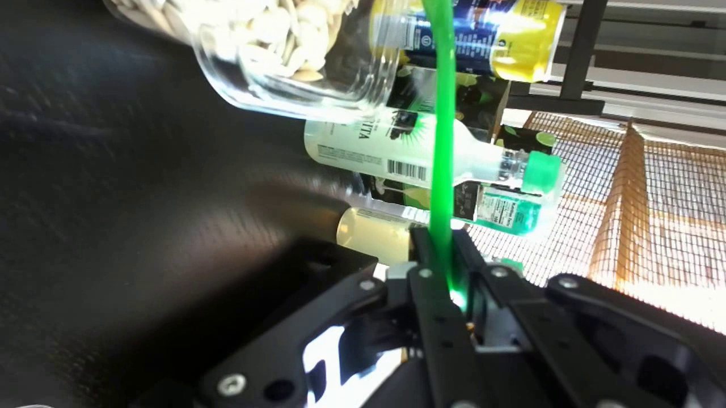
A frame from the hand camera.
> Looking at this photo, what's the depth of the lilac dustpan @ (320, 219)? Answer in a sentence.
I'd need a view that shows the lilac dustpan, and this one doesn't.
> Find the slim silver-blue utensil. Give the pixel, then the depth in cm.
I'd need a view that shows the slim silver-blue utensil, and this one doesn't.
